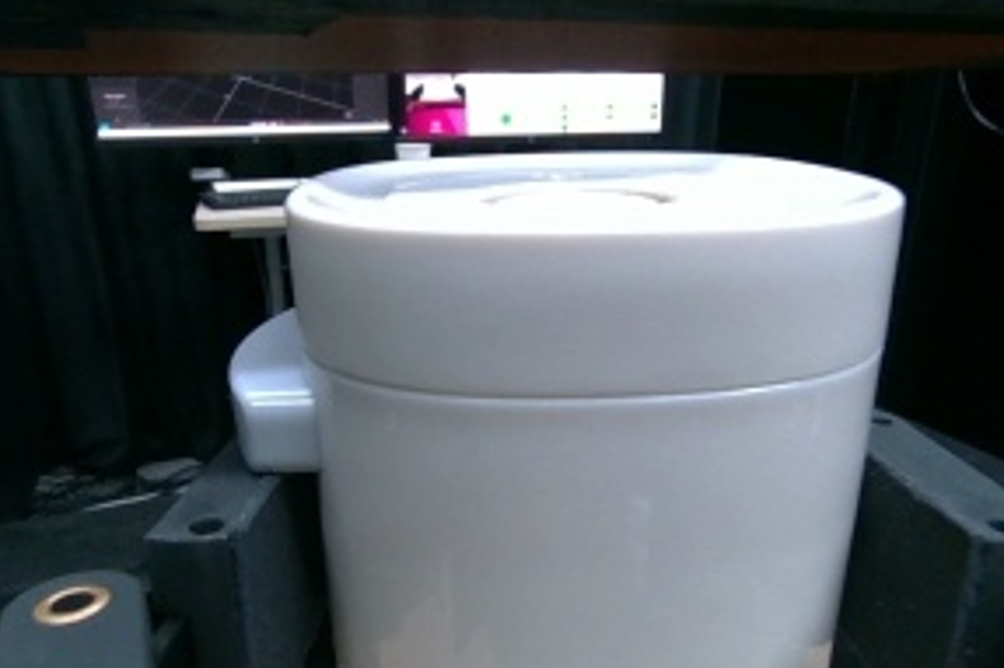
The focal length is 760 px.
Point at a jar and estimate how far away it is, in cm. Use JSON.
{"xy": [589, 459], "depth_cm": 6.7}
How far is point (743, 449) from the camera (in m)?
0.069
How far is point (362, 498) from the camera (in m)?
0.076
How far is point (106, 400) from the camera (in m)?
1.804
